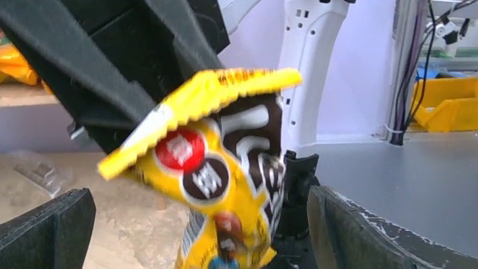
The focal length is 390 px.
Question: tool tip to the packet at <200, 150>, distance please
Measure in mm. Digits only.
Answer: 58

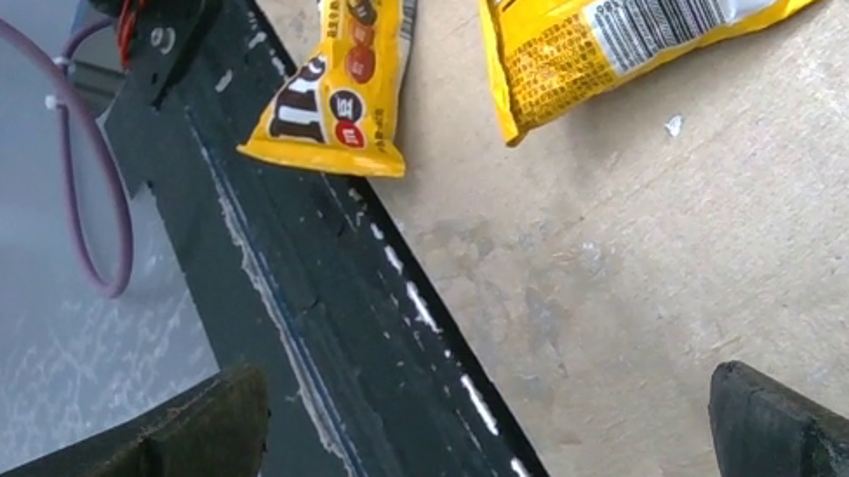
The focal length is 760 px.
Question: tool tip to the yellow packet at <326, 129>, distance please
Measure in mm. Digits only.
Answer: 152

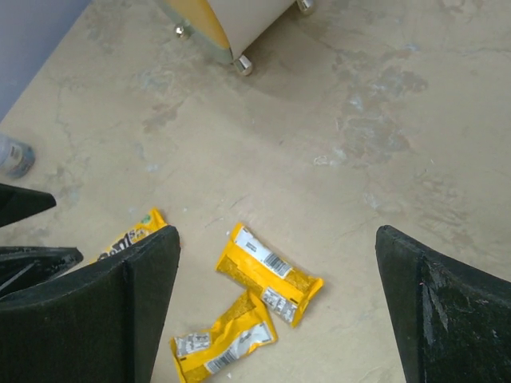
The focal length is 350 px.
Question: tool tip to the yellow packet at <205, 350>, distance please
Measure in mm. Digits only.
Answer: 286

